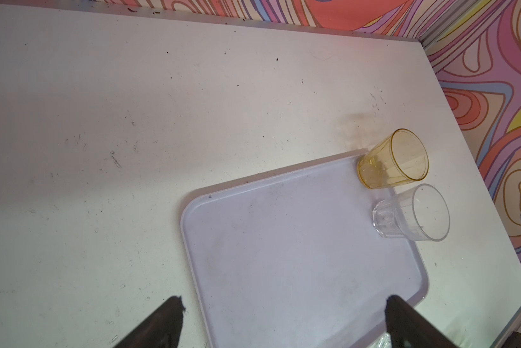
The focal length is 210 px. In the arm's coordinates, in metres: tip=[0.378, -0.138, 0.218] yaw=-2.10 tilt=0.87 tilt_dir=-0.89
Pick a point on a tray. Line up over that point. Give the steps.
Tray: at (296, 269)
Spot straight below the gripper: (220, 282)
Gap right in the picture ≈ 0.108 m
Gap up in the picture ≈ 0.014 m
Picture right, in the arm's axes = (cos(yaw), sin(yaw)) = (cos(-2.10), sin(-2.10)) = (-0.505, -0.863)
Picture up, in the arm's axes = (-sin(yaw), cos(yaw)) = (0.863, -0.505)
Move = gap right * picture right + gap up * picture up = 0.108 * (-0.505, -0.863) + 0.014 * (0.863, -0.505) = (-0.042, -0.100) m
Target = tip + move = (0.378, -0.138) + (-0.042, -0.100) = (0.336, -0.238) m
Distance to move = sqrt((-0.042)^2 + (-0.100)^2) = 0.108 m
Lined up already (within 0.02 m)? 0.108 >= 0.02, so no
